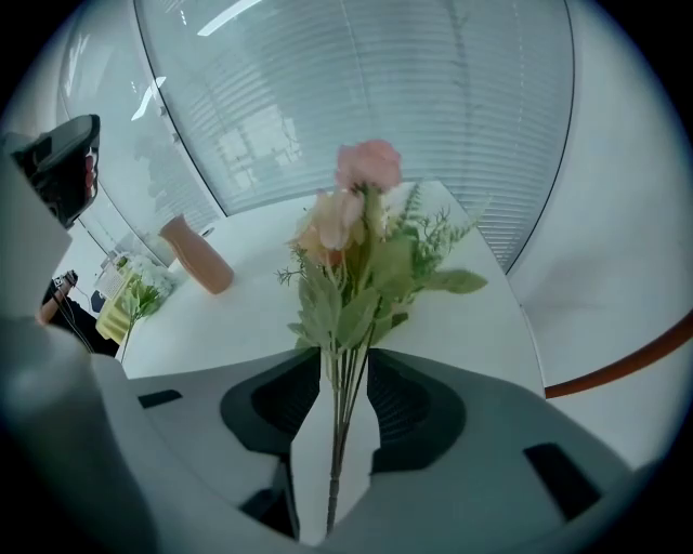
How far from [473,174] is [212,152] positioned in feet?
2.376

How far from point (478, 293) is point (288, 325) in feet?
0.677

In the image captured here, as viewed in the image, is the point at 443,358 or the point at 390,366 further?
the point at 443,358

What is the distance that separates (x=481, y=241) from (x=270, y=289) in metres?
0.302

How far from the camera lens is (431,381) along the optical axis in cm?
6.0

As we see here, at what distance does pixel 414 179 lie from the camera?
35.4 cm

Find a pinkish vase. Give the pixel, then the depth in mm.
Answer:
(197, 258), 195 mm

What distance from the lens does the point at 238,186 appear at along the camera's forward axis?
1.410ft

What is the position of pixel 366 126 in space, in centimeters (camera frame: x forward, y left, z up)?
(28.3, -4.7, 31.8)

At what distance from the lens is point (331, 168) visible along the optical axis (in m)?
0.368

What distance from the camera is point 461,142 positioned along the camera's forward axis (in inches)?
10.27

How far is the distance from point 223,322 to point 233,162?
0.461 metres

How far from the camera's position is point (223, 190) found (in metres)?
0.442

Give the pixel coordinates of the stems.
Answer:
(344,400)

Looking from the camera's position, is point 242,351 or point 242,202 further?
point 242,202

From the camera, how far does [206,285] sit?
218 millimetres

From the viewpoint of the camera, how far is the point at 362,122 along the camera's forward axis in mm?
278

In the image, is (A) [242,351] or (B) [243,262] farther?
(B) [243,262]

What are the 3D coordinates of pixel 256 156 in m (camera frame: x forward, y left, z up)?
(0.357, 0.241, 0.317)
